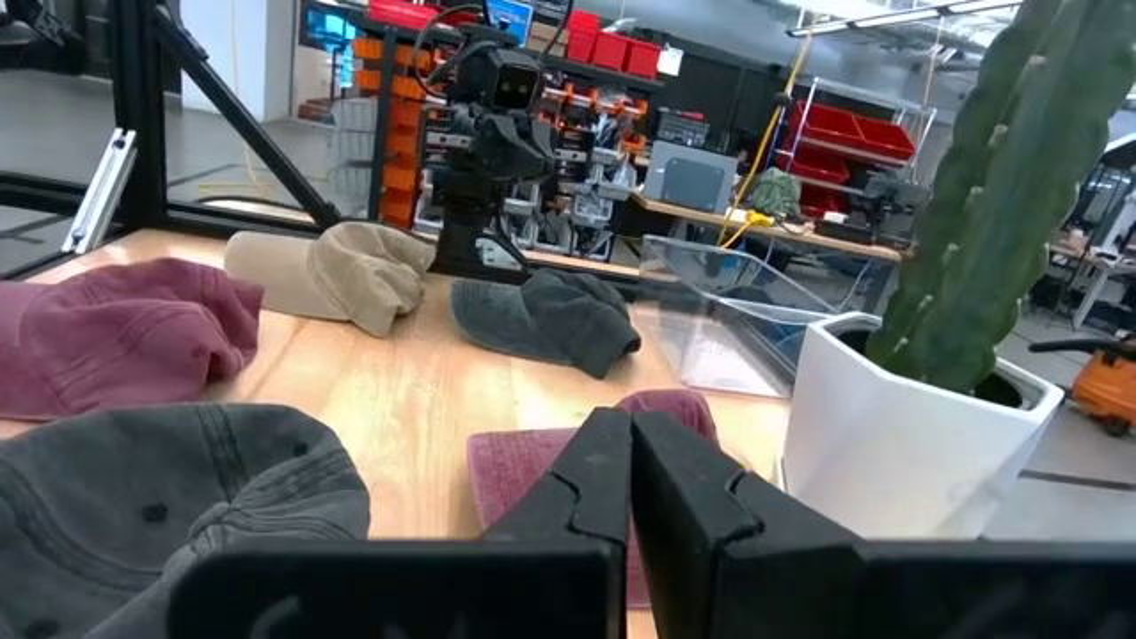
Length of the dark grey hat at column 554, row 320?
0.193 m.

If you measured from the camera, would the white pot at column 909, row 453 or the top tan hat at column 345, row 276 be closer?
The white pot.

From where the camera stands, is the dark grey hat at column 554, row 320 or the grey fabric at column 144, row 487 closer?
The grey fabric.

